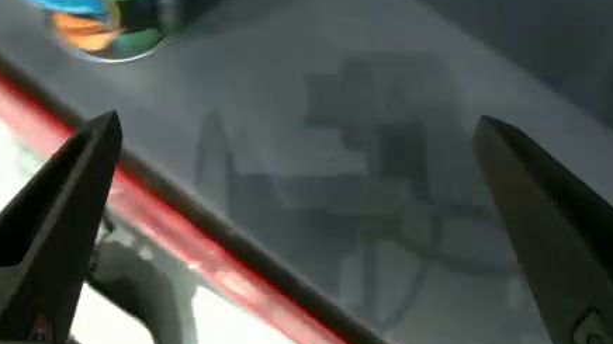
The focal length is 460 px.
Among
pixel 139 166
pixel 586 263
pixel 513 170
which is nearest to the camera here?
pixel 586 263

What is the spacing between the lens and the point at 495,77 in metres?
0.231

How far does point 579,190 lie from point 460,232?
0.423 feet

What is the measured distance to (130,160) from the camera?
0.694ft

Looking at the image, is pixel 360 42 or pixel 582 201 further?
pixel 360 42

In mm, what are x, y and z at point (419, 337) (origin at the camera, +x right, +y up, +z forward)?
(50, -74, 215)

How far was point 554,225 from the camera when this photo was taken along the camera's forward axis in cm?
9.2

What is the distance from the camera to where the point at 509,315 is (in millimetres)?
219

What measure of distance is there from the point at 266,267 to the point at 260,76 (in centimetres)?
9.1

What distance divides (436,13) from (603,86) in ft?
0.290

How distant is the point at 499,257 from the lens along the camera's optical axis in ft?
0.727

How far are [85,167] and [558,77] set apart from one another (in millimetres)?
225

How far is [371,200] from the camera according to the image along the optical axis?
220mm

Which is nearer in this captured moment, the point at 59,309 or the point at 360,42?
the point at 59,309

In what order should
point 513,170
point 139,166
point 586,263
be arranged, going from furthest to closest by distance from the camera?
1. point 139,166
2. point 513,170
3. point 586,263

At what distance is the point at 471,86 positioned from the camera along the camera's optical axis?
22.9cm

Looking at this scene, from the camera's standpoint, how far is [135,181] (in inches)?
8.32

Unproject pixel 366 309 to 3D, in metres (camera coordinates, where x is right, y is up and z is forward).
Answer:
(0.026, -0.062, 0.214)

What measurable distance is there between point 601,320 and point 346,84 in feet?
0.530

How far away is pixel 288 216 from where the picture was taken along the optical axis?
215 mm

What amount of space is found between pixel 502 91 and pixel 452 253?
0.082m

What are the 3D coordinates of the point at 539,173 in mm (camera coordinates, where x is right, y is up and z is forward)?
(49, 0, 101)

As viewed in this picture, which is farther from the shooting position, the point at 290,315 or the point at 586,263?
the point at 290,315
